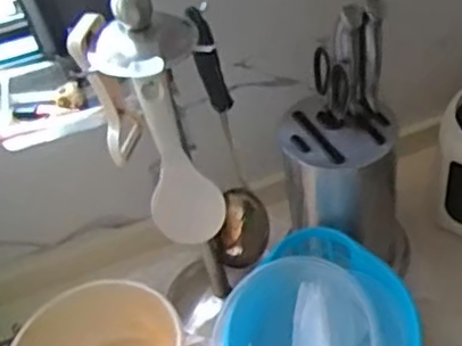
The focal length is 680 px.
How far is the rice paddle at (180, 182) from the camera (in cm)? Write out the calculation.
Edge pixels: (168, 73), (191, 245)
Physical span ≈ 15.4 cm
Span in pixels = √((191 - 168)² + (245 - 73)²) = 174 px
Depth = focal length × physical span / span in pixels = 680 × 15.4 / 174 = 60.2 cm
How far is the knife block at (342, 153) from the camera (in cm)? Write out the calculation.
Edge pixels: (373, 0), (402, 276)
Physical span ≈ 31.4 cm
Span in pixels = √((402 - 373)² + (276 - 0)²) = 278 px
Depth = focal length × physical span / span in pixels = 680 × 31.4 / 278 = 76.8 cm
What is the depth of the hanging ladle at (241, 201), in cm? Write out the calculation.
Edge pixels: (202, 8), (229, 290)
Physical span ≈ 29.5 cm
Span in pixels = √((229 - 202)² + (290 - 8)²) = 283 px
Depth = focal length × physical span / span in pixels = 680 × 29.5 / 283 = 70.9 cm
